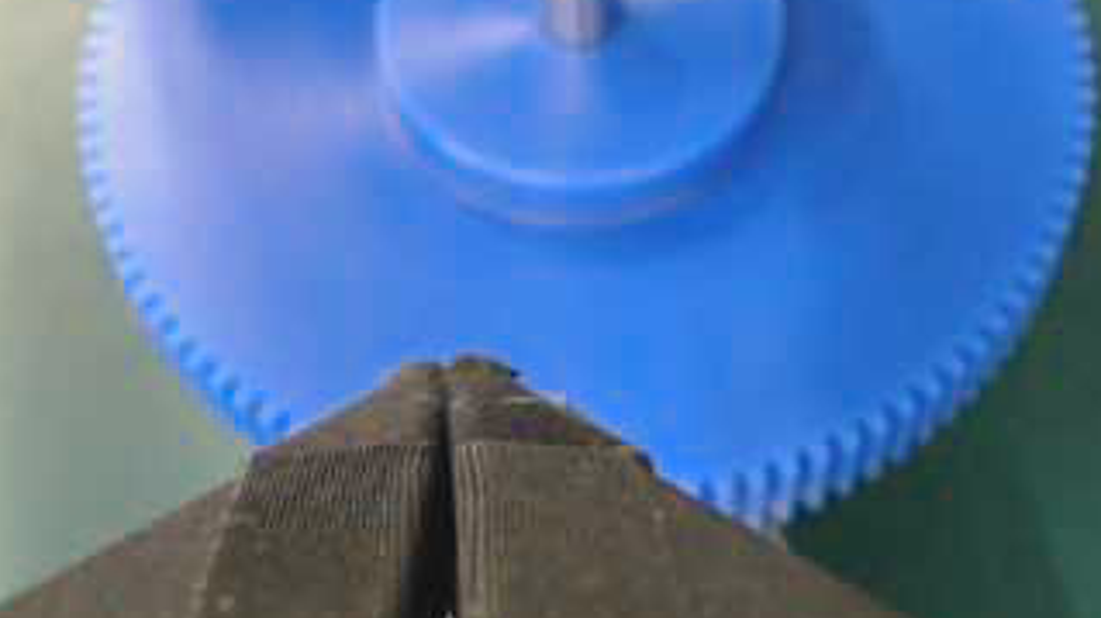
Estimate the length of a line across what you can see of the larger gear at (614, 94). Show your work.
Actual size ≈ 15.0 cm
Edge pixels: (98, 12), (1087, 170)
Size in pixels = √((1087 − 98)² + (170 − 12)²) = 1002 px
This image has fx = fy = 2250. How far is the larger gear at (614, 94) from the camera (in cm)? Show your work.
Distance from the camera = focal length × actual size ÷ size in pixels = 2250 × 15.0 ÷ 1002 = 33.7 cm
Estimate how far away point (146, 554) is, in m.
0.113
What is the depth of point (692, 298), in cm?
31.8
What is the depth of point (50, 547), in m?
0.363
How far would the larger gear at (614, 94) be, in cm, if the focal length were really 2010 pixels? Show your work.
Distance from the camera = focal length × actual size ÷ size in pixels = 2010 × 15.0 ÷ 1002 = 30.1 cm
